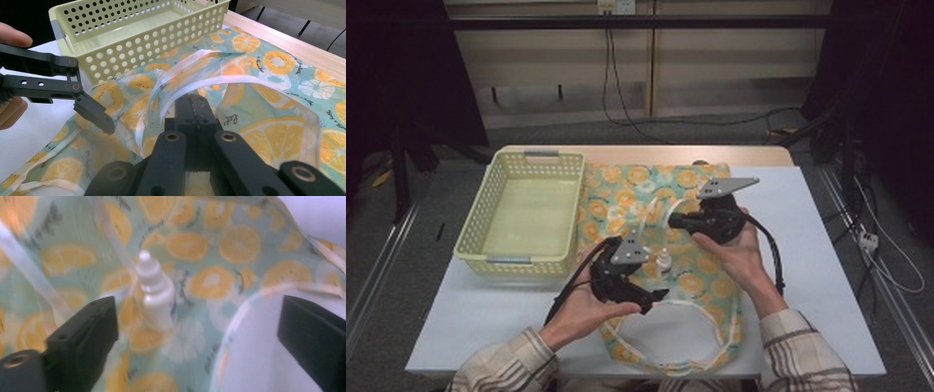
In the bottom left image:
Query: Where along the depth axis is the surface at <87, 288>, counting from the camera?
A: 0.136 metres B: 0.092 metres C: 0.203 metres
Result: C: 0.203 metres
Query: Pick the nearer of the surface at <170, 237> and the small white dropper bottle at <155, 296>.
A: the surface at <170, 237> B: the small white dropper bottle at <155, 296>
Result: B: the small white dropper bottle at <155, 296>
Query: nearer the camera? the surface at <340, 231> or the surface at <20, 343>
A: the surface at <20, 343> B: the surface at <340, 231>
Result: A: the surface at <20, 343>
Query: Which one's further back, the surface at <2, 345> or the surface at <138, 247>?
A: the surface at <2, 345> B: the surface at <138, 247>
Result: B: the surface at <138, 247>
